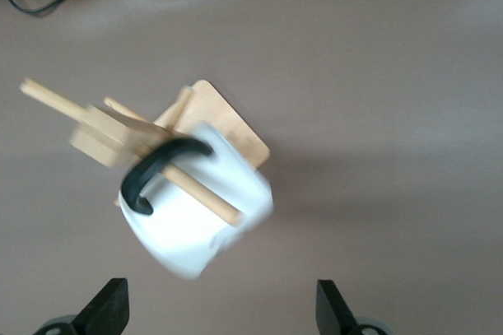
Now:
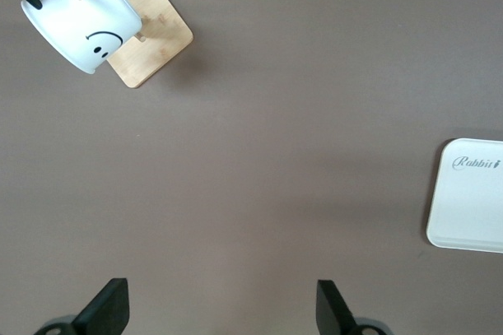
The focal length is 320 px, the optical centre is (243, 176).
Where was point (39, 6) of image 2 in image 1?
[149, 213]
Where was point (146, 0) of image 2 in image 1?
[213, 117]
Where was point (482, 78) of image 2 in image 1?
out of view
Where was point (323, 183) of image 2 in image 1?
[440, 309]
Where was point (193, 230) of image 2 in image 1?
out of view
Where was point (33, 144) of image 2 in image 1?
[78, 291]
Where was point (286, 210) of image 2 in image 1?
out of view
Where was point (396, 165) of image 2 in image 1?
out of view
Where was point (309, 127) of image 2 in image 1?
[416, 245]
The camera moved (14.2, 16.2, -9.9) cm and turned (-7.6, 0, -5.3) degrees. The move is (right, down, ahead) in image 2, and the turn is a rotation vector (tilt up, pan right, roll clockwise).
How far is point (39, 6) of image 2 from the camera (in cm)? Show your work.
In image 1: (149, 213)
Lens distortion: small
Without the rotation = (149, 213) rotated by (7.6, 0, 5.3) degrees = (148, 162)
Disparity in y = 162 - 6 = 156 px
Pixels from centre = 162 - 176 = -14 px
Depth = (focal length · move down - pixels from centre · move ahead) / disparity = (320 · 16.2 - (-14) · (-9.9)) / 156 = (5184 - 138.6) / 156 = 5045.4 / 156 = 32.3 cm
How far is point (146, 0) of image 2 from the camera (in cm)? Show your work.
In image 1: (213, 117)
Lens distortion: small
Without the rotation = (213, 117) rotated by (7.6, 0, 5.3) degrees = (220, 69)
Disparity in x = 220 - 146 = 74 px
Pixels from centre = 220 - 243 = -23 px
Depth = (focal length · move right - pixels from centre · move ahead) / disparity = (320 · 14.2 - (-23) · (-9.9)) / 74 = (4544 - 227.7) / 74 = 4316.3 / 74 = 58.3 cm
